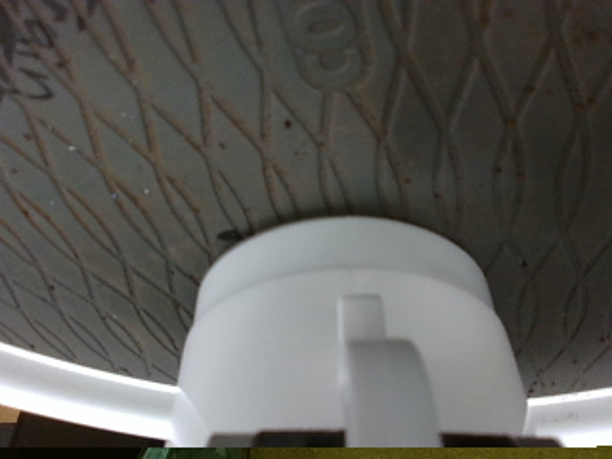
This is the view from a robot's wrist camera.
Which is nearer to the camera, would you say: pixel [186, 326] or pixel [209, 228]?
Pixel [209, 228].

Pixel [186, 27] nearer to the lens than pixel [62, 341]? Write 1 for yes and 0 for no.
1

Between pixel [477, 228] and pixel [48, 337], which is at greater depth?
Pixel [48, 337].

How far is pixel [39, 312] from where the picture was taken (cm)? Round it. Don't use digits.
Fifteen centimetres.

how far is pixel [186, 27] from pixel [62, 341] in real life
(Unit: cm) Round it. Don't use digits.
Eleven centimetres.

